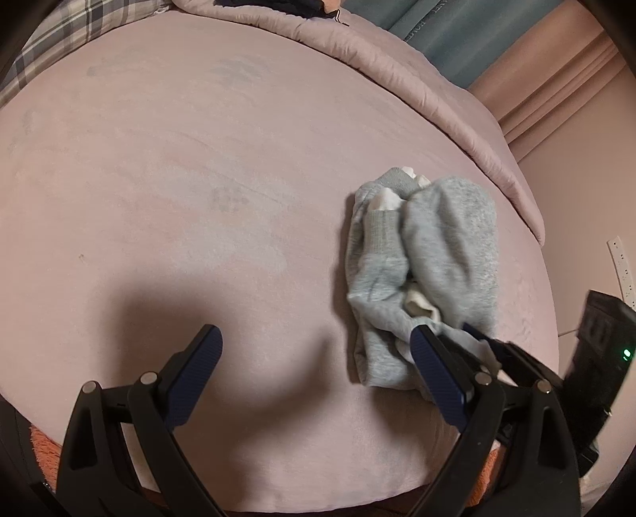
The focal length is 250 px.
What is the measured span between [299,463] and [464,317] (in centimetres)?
16.5

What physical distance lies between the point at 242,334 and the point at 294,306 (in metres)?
0.04

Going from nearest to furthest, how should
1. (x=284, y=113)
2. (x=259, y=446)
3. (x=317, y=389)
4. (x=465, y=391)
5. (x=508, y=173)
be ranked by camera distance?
(x=465, y=391)
(x=259, y=446)
(x=317, y=389)
(x=284, y=113)
(x=508, y=173)

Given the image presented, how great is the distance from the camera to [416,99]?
48.0 cm

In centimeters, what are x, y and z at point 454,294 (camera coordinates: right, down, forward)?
(10.4, 2.6, 16.5)

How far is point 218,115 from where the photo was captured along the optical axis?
8.53 inches

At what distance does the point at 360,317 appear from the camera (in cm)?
17.4

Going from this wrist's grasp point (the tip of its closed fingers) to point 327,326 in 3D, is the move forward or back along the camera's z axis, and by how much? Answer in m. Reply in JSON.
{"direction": "forward", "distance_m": 0.046}

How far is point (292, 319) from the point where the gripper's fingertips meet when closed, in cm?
4.1

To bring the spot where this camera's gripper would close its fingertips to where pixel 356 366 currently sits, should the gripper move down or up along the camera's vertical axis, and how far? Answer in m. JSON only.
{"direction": "down", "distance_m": 0.046}

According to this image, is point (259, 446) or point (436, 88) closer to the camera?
point (259, 446)

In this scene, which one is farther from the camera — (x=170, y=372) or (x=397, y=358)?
(x=397, y=358)

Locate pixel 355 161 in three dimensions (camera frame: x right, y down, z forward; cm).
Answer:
(4.5, -12.0, 27.7)

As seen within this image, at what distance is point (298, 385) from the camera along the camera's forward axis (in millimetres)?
149

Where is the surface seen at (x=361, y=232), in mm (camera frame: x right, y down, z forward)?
(37, -24, 204)

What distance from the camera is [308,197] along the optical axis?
219mm

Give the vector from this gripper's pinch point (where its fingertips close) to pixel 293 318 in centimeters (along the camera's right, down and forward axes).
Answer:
(-1.7, 0.6, 3.7)

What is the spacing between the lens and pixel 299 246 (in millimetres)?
196

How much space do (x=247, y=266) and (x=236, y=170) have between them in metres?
0.09

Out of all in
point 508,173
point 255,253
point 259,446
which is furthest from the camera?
point 508,173

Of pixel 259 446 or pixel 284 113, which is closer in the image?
pixel 259 446

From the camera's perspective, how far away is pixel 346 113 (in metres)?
0.33

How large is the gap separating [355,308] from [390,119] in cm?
40.3

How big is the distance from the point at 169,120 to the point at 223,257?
166 millimetres

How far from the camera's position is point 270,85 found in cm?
28.2

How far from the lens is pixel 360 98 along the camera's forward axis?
0.39m

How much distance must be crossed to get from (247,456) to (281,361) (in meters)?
0.07
